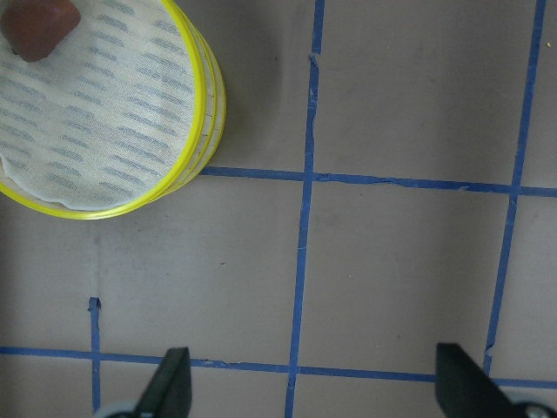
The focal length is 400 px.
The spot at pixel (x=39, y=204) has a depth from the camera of 352 millimeters.
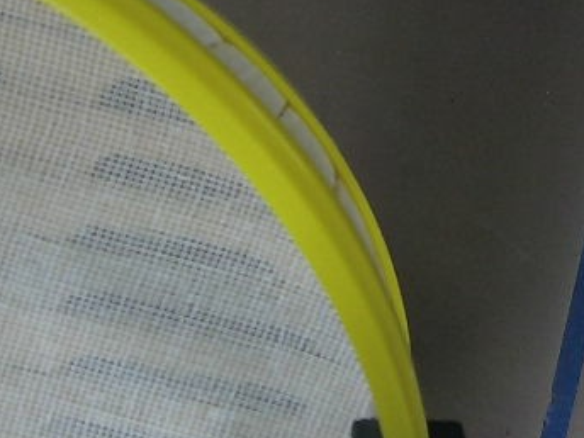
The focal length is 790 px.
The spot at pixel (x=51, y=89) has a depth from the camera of 153 millimeters.
